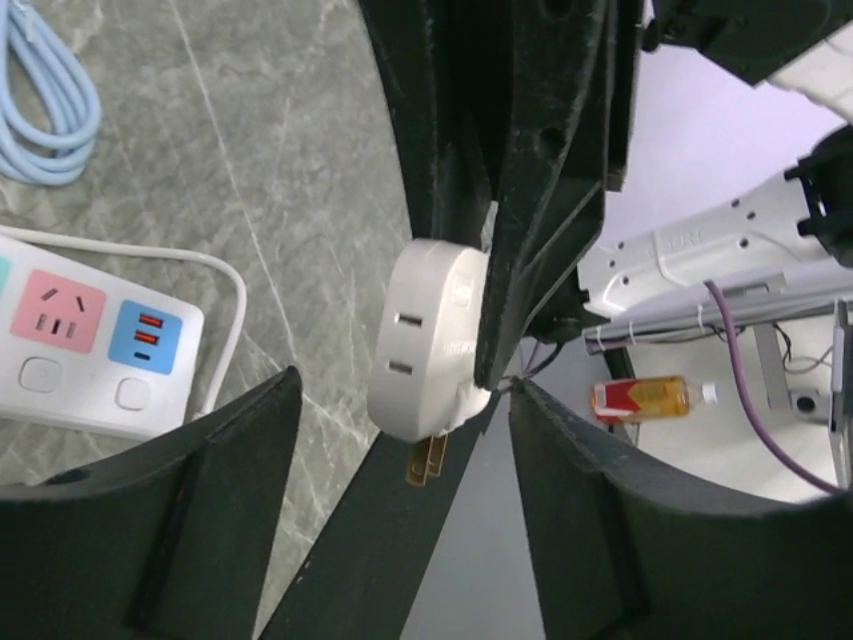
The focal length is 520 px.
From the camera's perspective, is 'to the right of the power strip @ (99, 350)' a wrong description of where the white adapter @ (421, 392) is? No
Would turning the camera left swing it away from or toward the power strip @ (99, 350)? Toward
